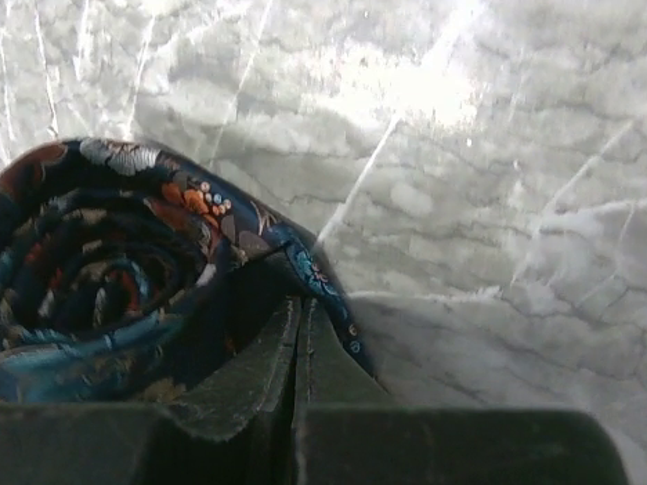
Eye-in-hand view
Q1. In this picture, how far from the camera is point 361,47 in millimeters?
A1. 111 mm

Q2. Estimate how far from the lens point 568,196 is. (in millimeters)
A2. 97 mm

Q3. Let me know the depth of point 155,279. (in millimeters)
A3. 153 mm

Q4. depth of point 360,49
(in millimeters)
A4. 112 mm

